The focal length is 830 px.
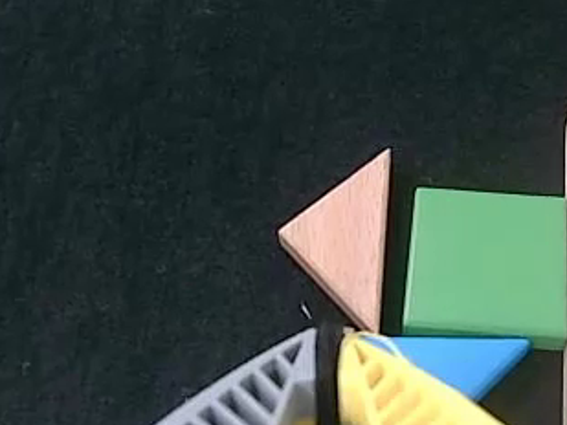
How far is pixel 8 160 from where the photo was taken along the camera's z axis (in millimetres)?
218

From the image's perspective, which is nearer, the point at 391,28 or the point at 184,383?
the point at 184,383

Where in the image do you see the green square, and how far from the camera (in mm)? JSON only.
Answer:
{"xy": [487, 262], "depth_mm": 183}

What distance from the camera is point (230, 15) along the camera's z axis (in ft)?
0.766

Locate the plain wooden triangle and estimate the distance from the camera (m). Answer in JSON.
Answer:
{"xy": [347, 251], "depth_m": 0.190}

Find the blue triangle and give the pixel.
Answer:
(441, 365)

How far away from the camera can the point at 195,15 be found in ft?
0.771

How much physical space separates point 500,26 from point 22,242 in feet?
0.439

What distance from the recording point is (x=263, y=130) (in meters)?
0.213

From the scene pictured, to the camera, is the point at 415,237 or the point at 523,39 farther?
the point at 523,39

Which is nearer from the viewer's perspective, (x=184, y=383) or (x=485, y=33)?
(x=184, y=383)

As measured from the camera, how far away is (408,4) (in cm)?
22.8

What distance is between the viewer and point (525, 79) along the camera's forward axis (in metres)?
0.212

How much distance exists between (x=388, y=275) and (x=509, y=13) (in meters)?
0.085

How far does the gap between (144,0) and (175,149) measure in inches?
2.06

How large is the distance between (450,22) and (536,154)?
0.047 meters

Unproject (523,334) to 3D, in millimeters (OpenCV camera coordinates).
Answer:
(51, 26, 175)

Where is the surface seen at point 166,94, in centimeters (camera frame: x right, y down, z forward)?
(-3.1, -3.1, 22.2)

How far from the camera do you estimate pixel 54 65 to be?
0.762 feet

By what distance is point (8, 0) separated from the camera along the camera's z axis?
9.68 inches
